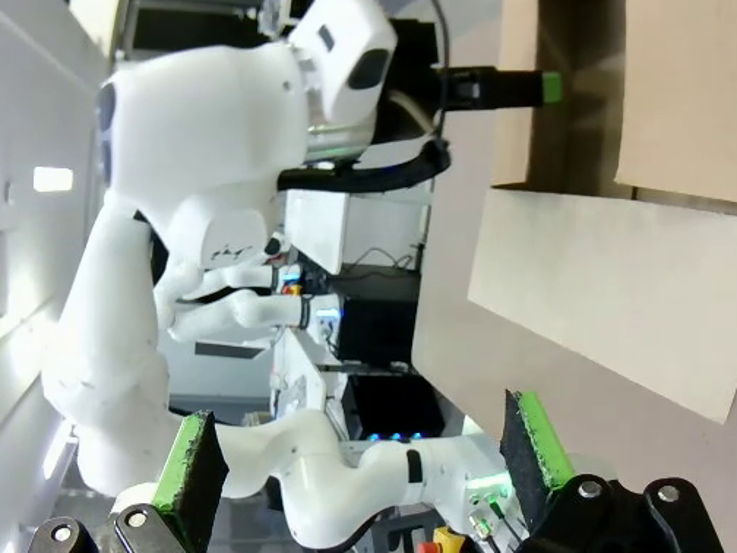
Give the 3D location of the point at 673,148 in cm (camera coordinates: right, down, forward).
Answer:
(19.4, -8.2, 29.5)

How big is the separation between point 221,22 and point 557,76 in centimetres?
626.5

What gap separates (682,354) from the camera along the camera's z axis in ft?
0.984

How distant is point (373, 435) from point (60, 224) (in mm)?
3599

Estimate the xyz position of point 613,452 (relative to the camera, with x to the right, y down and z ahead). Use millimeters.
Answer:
(251, 176, 484)

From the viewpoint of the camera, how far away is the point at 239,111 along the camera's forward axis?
0.982 ft

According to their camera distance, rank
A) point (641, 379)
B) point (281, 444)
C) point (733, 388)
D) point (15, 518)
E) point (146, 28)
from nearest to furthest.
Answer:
point (733, 388)
point (641, 379)
point (281, 444)
point (15, 518)
point (146, 28)

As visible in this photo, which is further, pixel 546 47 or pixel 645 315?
pixel 546 47

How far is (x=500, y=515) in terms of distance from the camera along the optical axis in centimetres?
79.8

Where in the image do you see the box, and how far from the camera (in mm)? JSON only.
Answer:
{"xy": [630, 149], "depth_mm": 322}

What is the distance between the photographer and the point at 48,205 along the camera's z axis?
3.980 metres

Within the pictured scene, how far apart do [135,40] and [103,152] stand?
6311 mm

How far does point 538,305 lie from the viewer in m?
0.459

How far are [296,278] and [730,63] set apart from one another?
6.902ft

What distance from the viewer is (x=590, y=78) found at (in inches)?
21.23

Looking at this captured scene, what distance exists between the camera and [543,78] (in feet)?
1.181

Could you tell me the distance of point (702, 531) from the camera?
0.286ft

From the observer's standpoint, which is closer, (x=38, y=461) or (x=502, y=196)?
(x=502, y=196)
